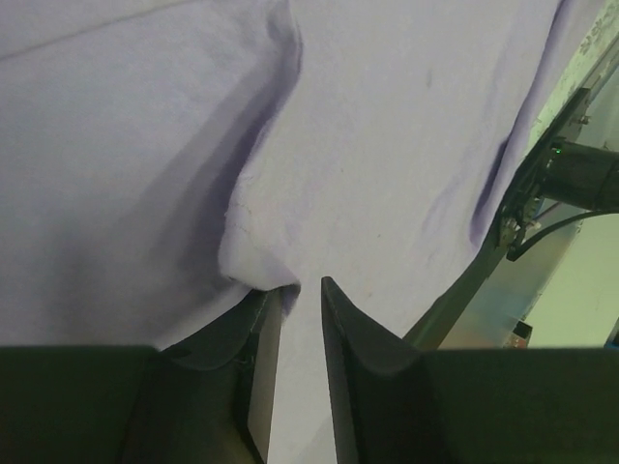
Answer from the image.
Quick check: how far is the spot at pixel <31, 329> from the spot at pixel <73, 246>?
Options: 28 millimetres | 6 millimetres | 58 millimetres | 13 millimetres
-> 28 millimetres
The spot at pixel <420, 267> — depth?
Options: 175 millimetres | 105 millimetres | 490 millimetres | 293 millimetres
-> 293 millimetres
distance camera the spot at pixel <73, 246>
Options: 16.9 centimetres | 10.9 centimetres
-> 10.9 centimetres
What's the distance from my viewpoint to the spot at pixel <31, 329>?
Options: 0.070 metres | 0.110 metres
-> 0.110 metres
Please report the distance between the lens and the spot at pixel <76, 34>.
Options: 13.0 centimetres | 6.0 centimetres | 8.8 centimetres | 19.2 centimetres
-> 8.8 centimetres
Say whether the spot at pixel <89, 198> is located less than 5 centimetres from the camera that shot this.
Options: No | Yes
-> No
